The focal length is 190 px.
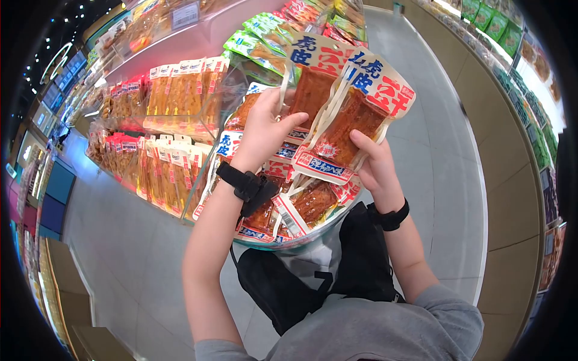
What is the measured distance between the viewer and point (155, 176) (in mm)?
375

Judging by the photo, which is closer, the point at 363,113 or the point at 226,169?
the point at 363,113

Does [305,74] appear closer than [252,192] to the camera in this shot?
Yes

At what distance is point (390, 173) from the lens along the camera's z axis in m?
0.235

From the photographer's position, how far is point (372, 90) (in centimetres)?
18.6

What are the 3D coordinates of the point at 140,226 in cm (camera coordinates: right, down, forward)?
(-96.5, 33.0, 88.1)

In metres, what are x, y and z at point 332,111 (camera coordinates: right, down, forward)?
(0.052, -0.076, 0.209)

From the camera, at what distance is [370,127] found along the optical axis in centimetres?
21.7

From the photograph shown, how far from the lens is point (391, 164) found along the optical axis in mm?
233

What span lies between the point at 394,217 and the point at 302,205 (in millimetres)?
161

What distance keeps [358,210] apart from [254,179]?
19.4 cm

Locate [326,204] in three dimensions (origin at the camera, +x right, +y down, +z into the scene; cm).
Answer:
(6.7, 5.2, 32.7)

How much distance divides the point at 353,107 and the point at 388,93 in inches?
2.01

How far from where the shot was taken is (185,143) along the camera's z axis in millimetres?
371

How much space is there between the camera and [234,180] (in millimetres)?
222

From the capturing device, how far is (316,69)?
20.3 centimetres

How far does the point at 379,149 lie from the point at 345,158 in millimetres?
50

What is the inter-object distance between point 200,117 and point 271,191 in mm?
219

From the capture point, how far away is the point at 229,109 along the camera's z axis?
1.295 ft

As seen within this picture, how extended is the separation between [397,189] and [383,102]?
0.130 m
